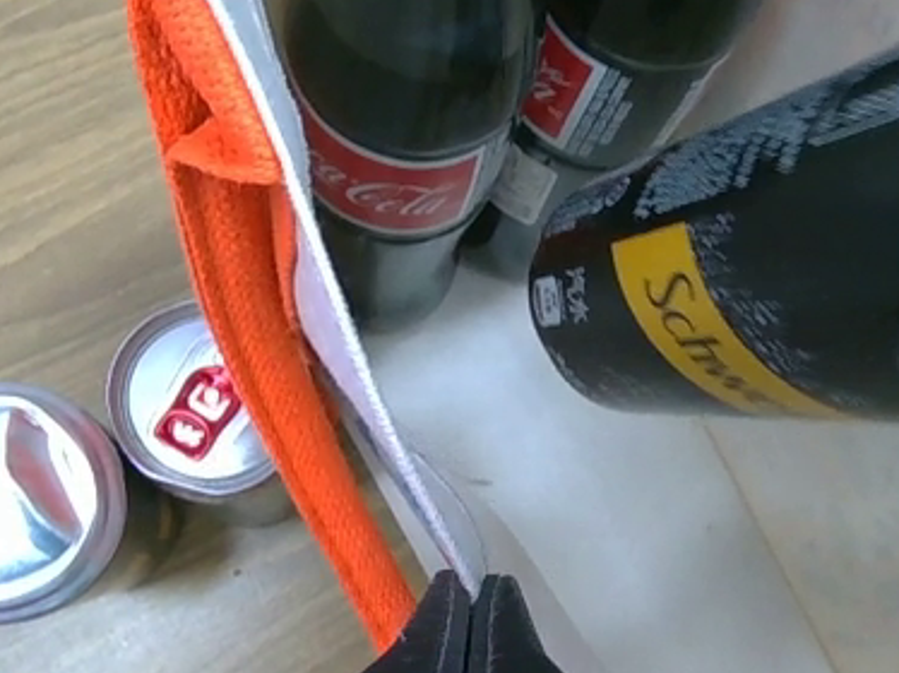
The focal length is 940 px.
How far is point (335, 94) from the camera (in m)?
0.21
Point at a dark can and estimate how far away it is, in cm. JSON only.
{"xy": [743, 272], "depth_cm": 14.0}
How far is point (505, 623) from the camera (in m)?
0.12
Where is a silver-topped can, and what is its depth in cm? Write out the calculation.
Position in the image: (183, 426)
Opposite edges: (137, 328), (220, 504)
Apparent size = √((220 − 137)² + (504 − 328)²) = 195 px
Physical size ≈ 5.0 cm
Depth = focal length × physical size ÷ apparent size = 940 × 5.0 ÷ 195 = 24.1 cm
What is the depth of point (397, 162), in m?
0.23
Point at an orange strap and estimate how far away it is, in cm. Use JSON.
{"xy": [210, 133], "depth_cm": 13.5}
